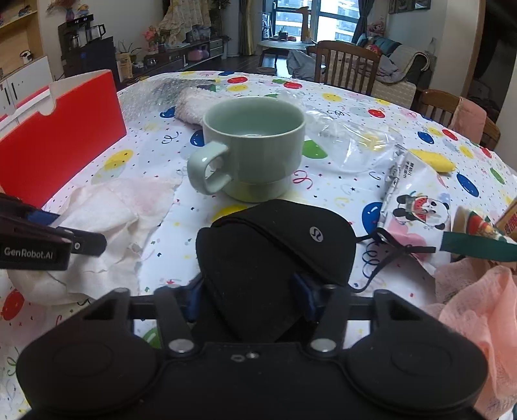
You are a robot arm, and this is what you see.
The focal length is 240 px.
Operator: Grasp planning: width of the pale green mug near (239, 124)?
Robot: 3.1 inches
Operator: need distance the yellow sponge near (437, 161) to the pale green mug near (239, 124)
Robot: 10.7 inches
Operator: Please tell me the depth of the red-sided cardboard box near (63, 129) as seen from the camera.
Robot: 8.3 inches
